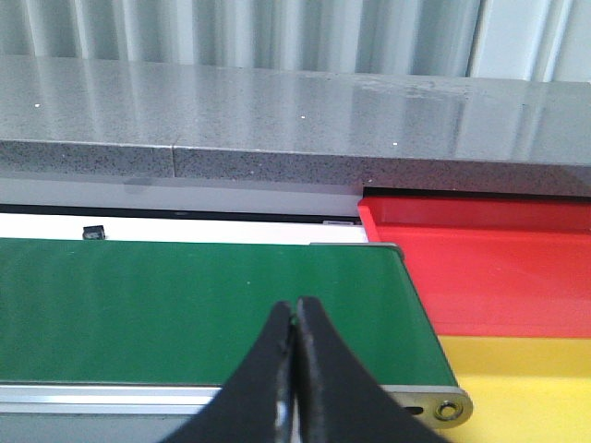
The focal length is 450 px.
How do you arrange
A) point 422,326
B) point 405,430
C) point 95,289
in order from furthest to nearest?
point 95,289, point 422,326, point 405,430

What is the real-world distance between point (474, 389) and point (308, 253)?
0.514ft

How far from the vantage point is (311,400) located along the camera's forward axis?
0.241 feet

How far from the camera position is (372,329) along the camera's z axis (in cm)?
29.0

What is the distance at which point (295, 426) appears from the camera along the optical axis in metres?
0.093

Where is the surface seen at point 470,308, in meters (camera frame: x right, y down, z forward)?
(0.164, 0.090, 0.421)

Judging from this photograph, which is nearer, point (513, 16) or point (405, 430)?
point (405, 430)

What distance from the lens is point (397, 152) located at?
52.9 cm

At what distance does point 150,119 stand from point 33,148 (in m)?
0.147

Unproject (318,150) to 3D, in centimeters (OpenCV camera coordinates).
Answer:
(2.9, -6.9, 52.5)

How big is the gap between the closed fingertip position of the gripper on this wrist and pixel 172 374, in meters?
0.161

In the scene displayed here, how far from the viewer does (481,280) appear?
1.524 ft

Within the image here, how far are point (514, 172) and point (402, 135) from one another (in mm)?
143

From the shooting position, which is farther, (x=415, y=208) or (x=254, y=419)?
(x=415, y=208)

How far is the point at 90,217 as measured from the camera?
0.558 meters

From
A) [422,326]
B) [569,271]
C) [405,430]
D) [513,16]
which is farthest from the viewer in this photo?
[513,16]

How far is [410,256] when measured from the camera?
501 mm

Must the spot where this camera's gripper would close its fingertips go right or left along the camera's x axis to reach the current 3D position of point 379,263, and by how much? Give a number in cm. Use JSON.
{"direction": "right", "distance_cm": 6.6}

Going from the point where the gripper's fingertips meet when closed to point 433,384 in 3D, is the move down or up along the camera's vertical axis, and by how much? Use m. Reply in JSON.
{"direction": "down", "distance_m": 0.063}

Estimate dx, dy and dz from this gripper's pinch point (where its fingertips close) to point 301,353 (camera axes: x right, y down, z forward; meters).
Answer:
(-0.001, -0.004, -0.028)

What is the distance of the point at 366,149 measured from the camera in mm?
539

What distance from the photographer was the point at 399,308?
0.310m

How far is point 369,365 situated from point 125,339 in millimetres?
145

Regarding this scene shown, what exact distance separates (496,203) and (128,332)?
441 mm

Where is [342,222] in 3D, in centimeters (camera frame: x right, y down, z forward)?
(6.2, 1.5, 57.2)

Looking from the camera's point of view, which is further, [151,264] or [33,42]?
[33,42]
